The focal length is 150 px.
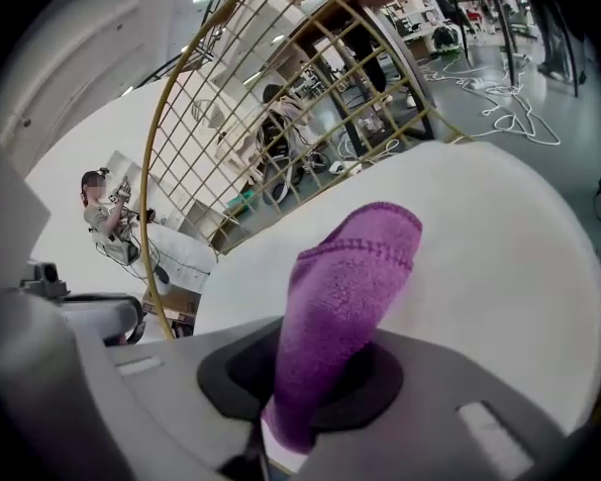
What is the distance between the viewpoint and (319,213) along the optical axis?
174 mm

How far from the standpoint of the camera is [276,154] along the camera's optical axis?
1.355m

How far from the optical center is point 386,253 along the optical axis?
0.201 ft

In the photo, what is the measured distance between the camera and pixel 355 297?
64 millimetres

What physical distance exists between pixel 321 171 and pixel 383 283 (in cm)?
115.3

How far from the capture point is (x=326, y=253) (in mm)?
68

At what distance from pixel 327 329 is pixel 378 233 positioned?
0.050 m

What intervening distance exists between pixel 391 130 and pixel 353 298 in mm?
1097

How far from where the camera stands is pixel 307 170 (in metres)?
1.173

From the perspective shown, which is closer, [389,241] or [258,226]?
[389,241]

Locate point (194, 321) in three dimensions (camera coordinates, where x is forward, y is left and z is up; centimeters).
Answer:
(145.9, 125.2, -95.0)

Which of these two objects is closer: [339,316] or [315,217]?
[339,316]

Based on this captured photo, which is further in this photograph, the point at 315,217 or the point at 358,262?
the point at 315,217

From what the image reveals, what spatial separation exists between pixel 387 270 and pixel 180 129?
2689 millimetres

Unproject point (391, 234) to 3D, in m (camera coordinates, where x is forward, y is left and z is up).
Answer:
(0.061, -0.040, 0.003)

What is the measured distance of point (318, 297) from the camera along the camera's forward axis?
6.7 cm

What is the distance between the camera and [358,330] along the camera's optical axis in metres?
0.065

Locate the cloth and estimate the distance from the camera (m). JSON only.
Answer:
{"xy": [352, 282], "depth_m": 0.064}
